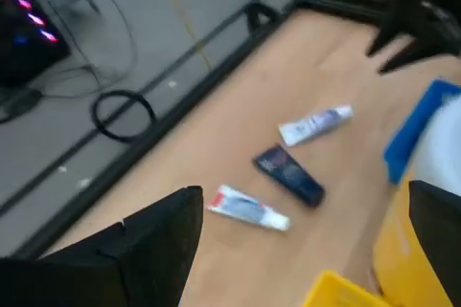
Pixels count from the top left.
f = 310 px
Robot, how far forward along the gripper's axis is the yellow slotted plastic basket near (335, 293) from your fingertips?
11.3 cm
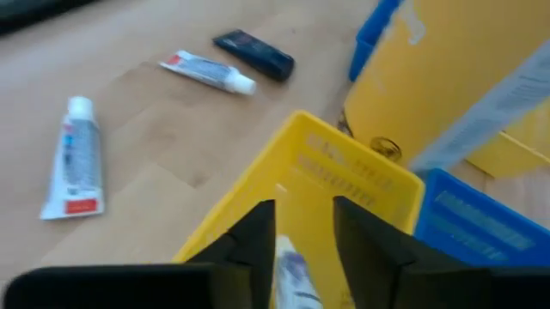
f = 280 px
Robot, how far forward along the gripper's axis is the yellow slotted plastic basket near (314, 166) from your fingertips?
13.2 cm
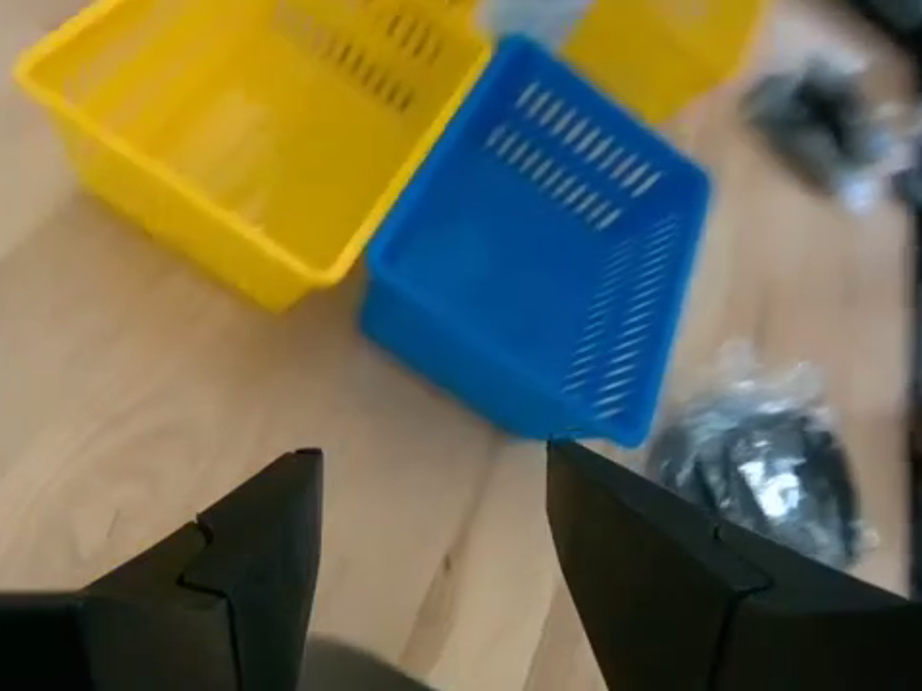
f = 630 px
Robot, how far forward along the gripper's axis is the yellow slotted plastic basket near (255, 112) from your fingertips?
19.3 cm
